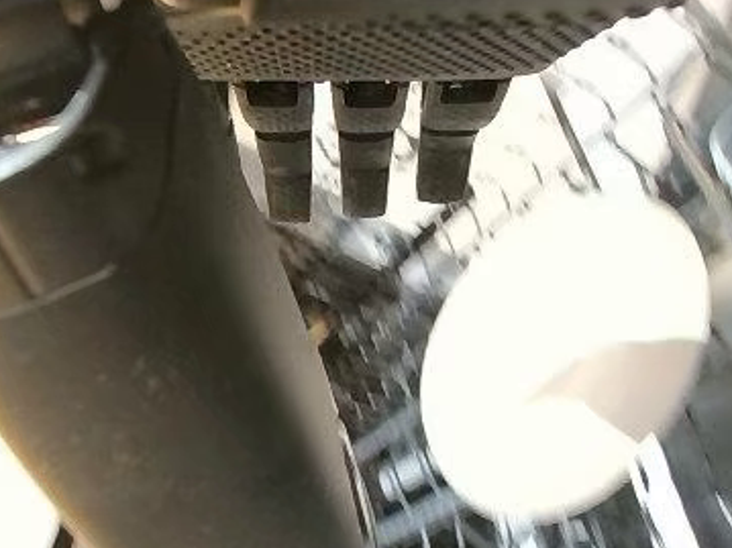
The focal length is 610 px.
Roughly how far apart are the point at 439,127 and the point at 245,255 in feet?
0.30

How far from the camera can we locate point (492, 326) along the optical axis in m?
0.41

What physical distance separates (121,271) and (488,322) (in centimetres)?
37.6

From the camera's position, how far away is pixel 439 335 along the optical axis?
17.15 inches

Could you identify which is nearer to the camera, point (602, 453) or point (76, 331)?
point (76, 331)

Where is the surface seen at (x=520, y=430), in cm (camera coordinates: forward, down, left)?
(35.7, 9.1, -8.9)

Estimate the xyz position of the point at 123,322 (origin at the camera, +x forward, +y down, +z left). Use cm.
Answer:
(5.3, 0.4, 2.1)

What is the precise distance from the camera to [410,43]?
7.7 cm

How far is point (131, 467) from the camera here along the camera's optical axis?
0.06 metres

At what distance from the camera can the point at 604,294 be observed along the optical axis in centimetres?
35.2

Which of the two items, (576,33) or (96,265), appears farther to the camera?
(576,33)

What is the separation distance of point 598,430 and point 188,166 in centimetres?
30.3

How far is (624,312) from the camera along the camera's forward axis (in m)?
0.34

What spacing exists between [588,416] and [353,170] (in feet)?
0.72

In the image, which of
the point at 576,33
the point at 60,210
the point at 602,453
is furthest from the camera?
the point at 602,453

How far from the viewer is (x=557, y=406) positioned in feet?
1.13

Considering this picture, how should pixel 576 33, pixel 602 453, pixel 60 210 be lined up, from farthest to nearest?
pixel 602 453 → pixel 576 33 → pixel 60 210

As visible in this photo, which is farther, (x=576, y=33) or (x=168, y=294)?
(x=576, y=33)

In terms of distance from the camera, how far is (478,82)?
0.13m

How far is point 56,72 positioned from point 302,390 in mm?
43

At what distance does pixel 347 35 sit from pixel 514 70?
2.7cm

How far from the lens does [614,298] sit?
1.132 feet

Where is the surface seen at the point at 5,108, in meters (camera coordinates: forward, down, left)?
(0.048, -0.013, 0.028)
